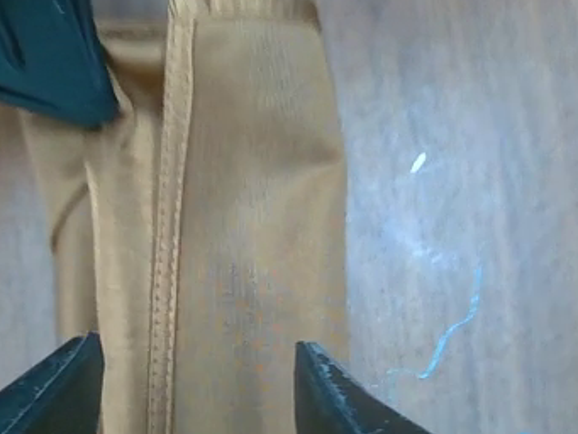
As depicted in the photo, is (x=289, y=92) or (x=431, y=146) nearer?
(x=289, y=92)

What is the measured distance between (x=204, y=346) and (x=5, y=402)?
0.11 meters

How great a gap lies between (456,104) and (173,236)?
0.10 metres

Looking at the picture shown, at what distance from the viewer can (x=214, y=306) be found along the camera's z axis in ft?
0.68

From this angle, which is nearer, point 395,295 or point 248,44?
point 248,44

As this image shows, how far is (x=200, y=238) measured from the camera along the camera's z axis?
205mm

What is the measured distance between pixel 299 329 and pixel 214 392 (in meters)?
0.03

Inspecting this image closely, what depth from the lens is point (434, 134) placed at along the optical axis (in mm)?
220

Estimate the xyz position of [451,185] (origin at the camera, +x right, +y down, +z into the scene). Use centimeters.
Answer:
(5.2, -1.0, 21.8)

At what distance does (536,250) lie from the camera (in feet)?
0.71

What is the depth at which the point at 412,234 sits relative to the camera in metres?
0.22

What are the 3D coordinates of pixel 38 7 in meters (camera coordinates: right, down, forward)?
(-0.065, -0.054, 0.168)

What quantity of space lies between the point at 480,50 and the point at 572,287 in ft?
0.27

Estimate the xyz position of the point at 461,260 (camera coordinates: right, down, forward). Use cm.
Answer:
(5.5, 1.4, 21.6)

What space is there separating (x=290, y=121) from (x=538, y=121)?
83 millimetres

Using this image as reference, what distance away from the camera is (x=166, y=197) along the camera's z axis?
20.2cm

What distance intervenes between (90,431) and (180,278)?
8.1 cm

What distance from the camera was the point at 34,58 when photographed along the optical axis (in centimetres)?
17.4

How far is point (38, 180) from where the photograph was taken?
8.35 inches

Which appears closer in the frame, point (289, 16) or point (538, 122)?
point (289, 16)

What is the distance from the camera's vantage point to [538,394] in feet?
0.69
